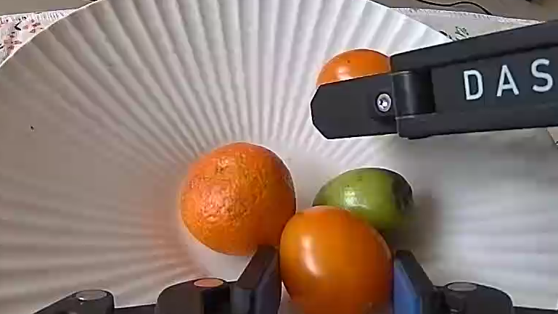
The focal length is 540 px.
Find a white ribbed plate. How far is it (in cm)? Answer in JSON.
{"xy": [97, 149], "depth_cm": 17.3}
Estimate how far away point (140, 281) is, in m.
0.15
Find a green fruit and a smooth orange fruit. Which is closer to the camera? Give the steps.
Green fruit: at (366, 196), depth ≈ 16.9 cm
Smooth orange fruit: at (337, 265), depth ≈ 14.1 cm
Depths: 14.1 < 16.9
Answer: smooth orange fruit
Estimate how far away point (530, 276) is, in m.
0.16
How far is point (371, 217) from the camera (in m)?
0.17
